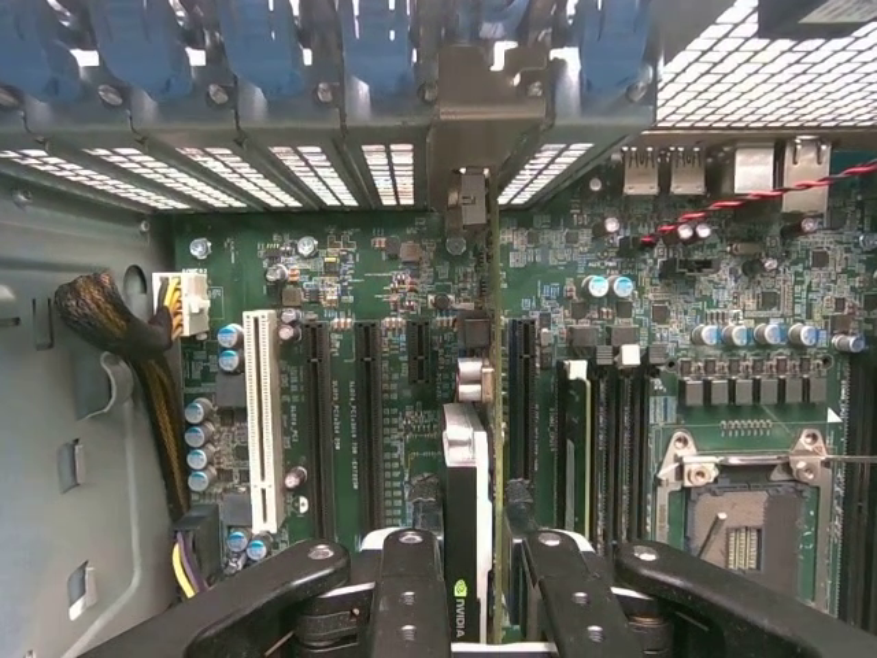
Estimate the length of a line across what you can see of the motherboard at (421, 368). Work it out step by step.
True size: about 27.5 cm
Edge pixels: (183, 354), (848, 395)
Apparent size = sqrt((848 - 183)^2 + (395 - 354)^2) = 666 px
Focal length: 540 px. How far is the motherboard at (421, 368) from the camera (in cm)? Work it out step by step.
Distance = focal length * true size / apparent size = 540 * 27.5 / 666 = 22.3 cm
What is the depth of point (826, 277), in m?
0.221
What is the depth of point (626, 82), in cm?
10.1
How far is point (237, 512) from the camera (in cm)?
21.6
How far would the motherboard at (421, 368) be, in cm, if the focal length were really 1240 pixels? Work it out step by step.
Distance = focal length * true size / apparent size = 1240 * 27.5 / 666 = 51.2 cm
